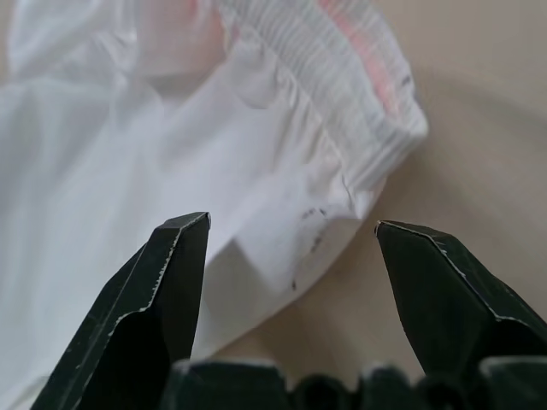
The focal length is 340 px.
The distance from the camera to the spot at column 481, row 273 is 0.065 metres.
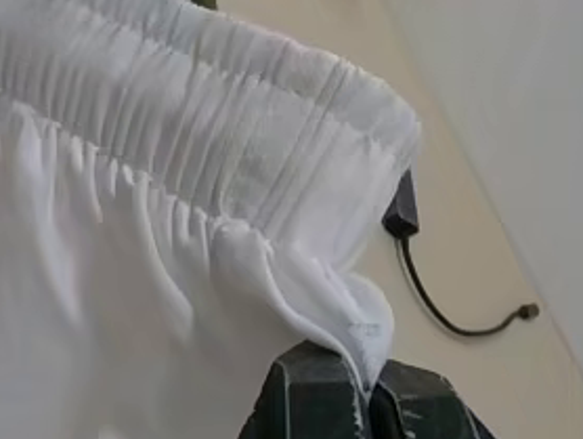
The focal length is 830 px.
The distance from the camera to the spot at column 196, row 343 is 0.107 metres.
